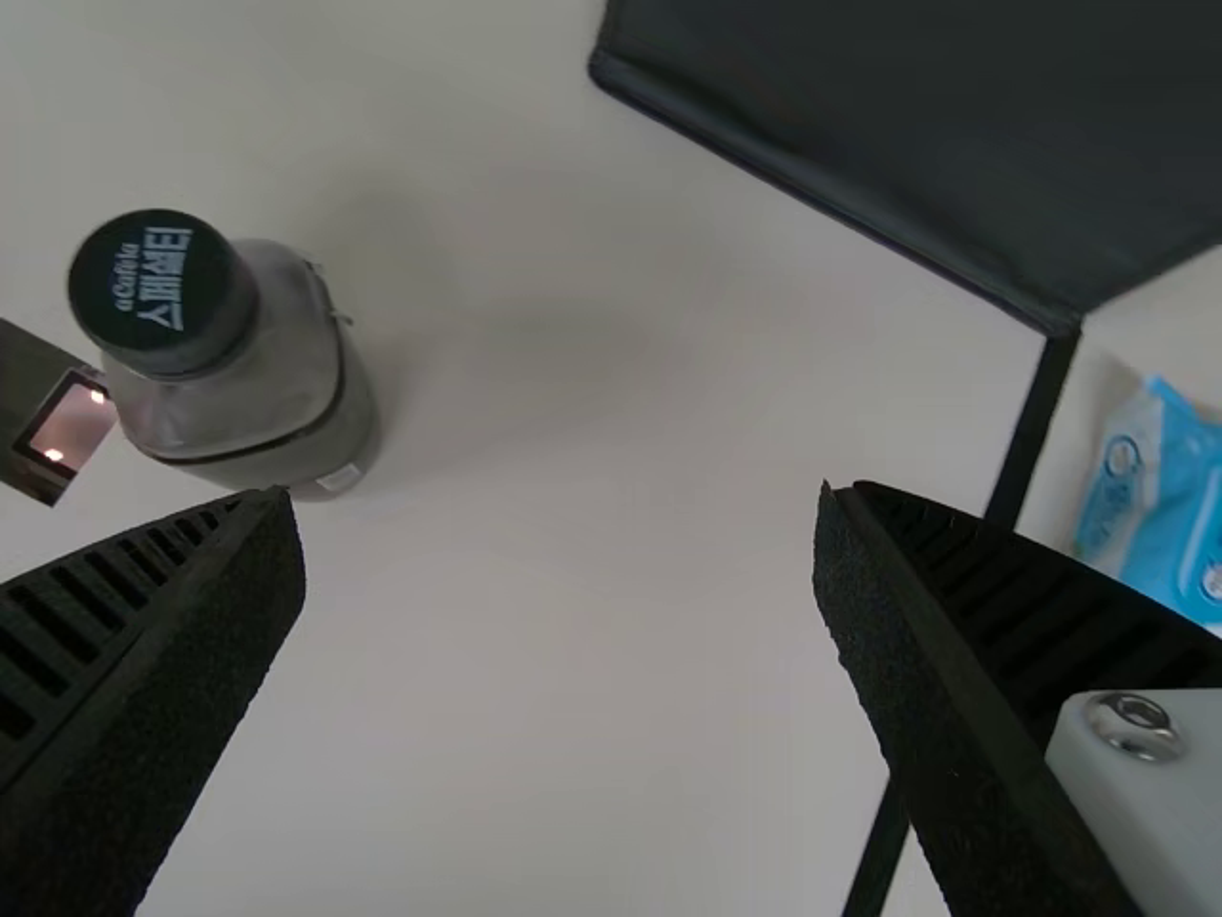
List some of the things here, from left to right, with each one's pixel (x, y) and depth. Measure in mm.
- plastic bottle: [235, 365], 196 mm
- black strap: [873, 877], 334 mm
- blue plastic packet: [1150, 520], 343 mm

